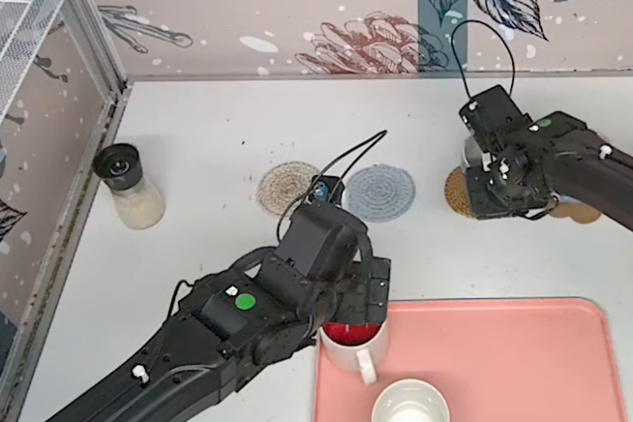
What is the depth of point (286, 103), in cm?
126.1
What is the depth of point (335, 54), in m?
1.247
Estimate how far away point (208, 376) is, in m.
0.503
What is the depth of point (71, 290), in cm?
98.6
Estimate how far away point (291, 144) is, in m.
1.135
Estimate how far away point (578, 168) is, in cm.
68.5
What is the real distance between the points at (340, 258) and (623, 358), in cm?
48.0
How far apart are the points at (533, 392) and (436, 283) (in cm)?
19.4
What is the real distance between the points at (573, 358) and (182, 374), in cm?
56.0
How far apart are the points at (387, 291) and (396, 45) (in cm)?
60.2
